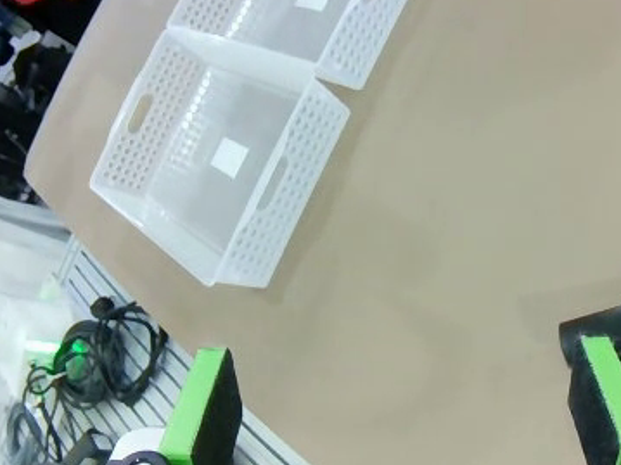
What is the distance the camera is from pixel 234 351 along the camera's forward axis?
61.8cm

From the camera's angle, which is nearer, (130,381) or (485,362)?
(485,362)

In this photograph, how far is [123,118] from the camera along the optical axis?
73.6cm

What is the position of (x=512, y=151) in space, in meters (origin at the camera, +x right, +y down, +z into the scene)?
(0.160, -0.064, 0.478)

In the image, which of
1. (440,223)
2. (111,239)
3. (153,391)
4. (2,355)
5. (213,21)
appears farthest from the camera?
(2,355)

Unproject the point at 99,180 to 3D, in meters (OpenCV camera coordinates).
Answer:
(-0.259, -0.059, 0.740)

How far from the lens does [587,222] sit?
1.390ft

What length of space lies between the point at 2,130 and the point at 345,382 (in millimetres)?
2803

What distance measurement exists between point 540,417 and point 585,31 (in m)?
0.31

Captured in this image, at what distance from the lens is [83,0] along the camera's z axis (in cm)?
193.0

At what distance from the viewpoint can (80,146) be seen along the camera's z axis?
0.95m

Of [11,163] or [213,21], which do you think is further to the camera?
[11,163]

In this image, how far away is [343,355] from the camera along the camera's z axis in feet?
1.75

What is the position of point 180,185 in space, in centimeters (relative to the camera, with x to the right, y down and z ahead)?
(-15.6, -5.4, 74.0)

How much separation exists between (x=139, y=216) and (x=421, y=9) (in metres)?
0.37

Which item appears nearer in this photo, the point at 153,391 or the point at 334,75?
the point at 334,75

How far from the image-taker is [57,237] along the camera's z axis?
2351mm

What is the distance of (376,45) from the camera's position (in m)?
0.58

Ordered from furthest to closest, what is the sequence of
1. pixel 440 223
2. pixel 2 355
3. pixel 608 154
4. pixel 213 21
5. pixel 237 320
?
pixel 2 355 → pixel 213 21 → pixel 237 320 → pixel 440 223 → pixel 608 154

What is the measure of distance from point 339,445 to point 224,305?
202 mm

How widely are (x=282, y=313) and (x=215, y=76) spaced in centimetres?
32.8

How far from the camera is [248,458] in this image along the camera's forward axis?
29.57 inches

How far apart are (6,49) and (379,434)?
183.5 centimetres
